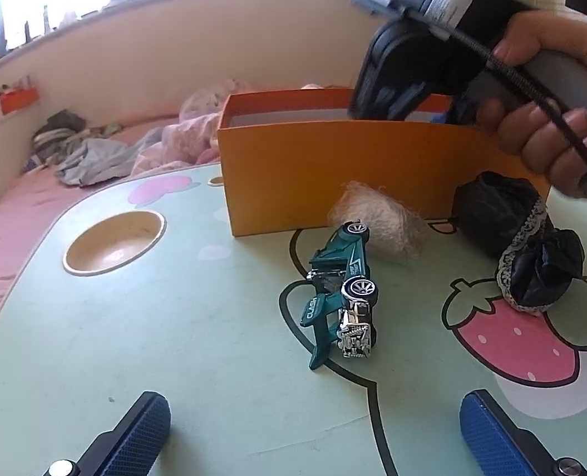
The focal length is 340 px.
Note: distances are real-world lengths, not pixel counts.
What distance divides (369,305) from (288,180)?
90 mm

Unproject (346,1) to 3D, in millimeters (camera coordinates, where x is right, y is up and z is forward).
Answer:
(187, 945, 1100)

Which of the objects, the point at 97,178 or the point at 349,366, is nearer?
the point at 349,366

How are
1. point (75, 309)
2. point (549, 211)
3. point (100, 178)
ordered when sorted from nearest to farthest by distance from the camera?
point (75, 309)
point (549, 211)
point (100, 178)

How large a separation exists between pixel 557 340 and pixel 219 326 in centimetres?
15.5

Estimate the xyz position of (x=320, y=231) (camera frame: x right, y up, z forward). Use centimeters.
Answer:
(1.6, 0.4, 19.9)

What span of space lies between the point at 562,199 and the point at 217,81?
1.249 meters

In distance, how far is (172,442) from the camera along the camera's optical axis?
9.4 cm

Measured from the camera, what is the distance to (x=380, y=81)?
16.2 centimetres

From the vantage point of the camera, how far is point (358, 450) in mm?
90

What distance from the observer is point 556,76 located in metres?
0.101

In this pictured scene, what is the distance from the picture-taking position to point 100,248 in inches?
8.19

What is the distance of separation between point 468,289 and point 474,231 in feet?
0.108

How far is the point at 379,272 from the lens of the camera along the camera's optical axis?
165 mm

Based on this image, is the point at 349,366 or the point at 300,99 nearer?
the point at 349,366

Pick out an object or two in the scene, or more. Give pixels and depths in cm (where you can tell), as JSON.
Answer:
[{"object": "tan fuzzy ball", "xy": [383, 225], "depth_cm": 16.0}, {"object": "orange box", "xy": [344, 180], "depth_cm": 18.4}, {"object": "black lace-trimmed cloth", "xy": [522, 247]}, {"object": "table", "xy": [205, 419], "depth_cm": 10.2}, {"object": "green toy car", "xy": [344, 297], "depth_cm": 11.4}]

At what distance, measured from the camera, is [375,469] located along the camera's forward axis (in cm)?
8.3

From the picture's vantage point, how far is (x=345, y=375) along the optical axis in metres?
0.115
